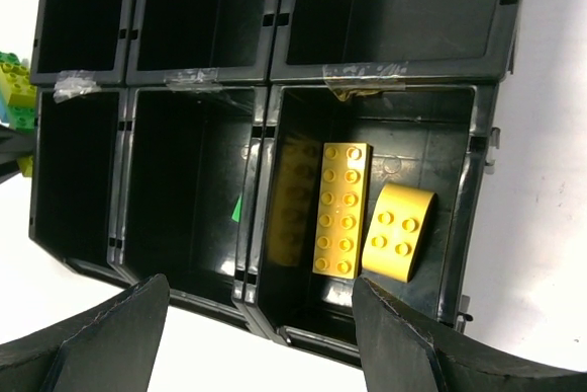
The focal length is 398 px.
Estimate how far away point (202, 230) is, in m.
0.358
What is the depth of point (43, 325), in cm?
49.6
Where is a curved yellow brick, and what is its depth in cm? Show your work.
Location: (398, 230)
Edge pixels: (383, 275), (409, 187)
Size in pixels = √((409 - 383)² + (275 - 187)²) = 92 px
Real size ≈ 6.0 cm
Depth = focal length · real size / size in pixels = 398 · 6.0 / 92 = 26.0 cm
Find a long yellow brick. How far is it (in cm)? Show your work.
Location: (343, 207)
Edge pixels: (336, 277), (348, 142)
Size in pixels = √((348 - 336)² + (277 - 142)²) = 136 px
Real size ≈ 9.6 cm
Depth = focal length · real size / size in pixels = 398 · 9.6 / 136 = 28.1 cm
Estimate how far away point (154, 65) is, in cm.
29.1
